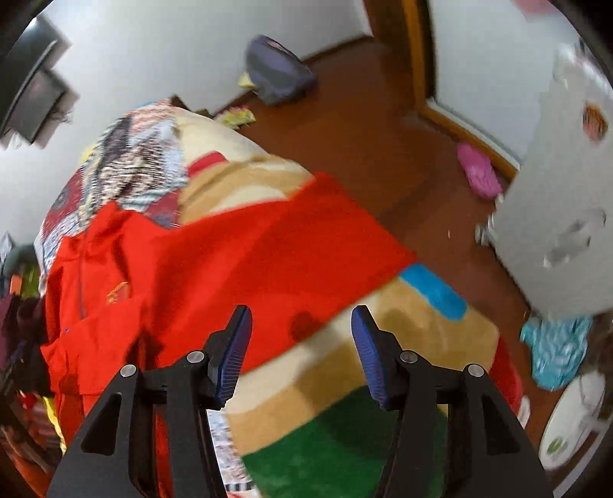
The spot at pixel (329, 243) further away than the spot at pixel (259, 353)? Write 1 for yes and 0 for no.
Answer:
1
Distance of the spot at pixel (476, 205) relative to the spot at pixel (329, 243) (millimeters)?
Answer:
693
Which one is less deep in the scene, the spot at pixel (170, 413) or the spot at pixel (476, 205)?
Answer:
spot at pixel (170, 413)
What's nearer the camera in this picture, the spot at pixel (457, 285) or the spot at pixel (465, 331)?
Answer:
spot at pixel (465, 331)
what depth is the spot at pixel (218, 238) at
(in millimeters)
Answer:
199
